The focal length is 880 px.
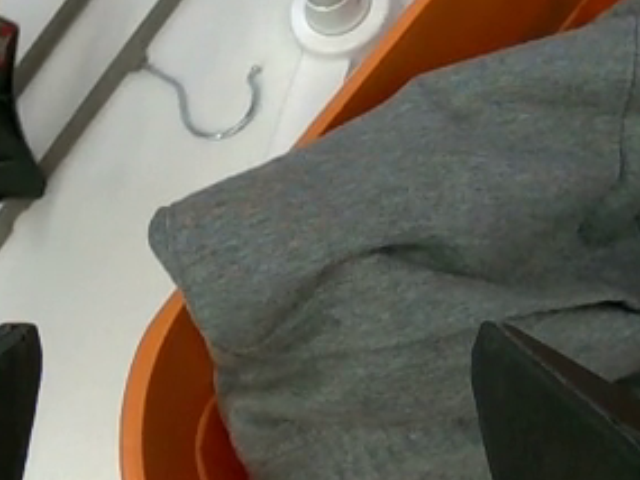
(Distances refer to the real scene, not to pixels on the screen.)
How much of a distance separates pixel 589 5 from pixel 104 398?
30.6 centimetres

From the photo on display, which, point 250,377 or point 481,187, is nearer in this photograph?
point 481,187

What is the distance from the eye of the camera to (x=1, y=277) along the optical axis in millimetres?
496

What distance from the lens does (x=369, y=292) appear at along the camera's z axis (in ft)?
0.77

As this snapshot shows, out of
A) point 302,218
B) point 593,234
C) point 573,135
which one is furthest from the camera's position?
point 593,234

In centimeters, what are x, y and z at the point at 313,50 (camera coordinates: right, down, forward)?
(-0.4, -9.9, 45.9)

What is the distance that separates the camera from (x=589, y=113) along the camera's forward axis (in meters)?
0.26

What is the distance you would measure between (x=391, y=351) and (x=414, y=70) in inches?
4.49

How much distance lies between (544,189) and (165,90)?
30.2cm

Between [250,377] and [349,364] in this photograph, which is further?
[250,377]

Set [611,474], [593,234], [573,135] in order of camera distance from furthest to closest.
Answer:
1. [593,234]
2. [573,135]
3. [611,474]

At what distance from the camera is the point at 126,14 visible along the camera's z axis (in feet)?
1.74

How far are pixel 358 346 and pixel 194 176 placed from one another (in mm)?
262

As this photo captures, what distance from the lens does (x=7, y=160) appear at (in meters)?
0.46

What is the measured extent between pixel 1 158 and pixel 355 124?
0.859 feet

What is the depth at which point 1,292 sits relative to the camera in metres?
0.49

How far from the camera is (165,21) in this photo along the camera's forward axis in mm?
521

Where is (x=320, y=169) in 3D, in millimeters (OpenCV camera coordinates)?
(0, -20, 254)

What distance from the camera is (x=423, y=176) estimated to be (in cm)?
24.4

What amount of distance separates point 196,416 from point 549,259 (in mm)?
128

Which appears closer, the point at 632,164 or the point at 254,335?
the point at 254,335

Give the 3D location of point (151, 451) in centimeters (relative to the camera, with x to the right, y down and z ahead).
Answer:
(-5.3, 6.6, 27.3)

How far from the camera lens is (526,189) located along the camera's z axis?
0.25 metres
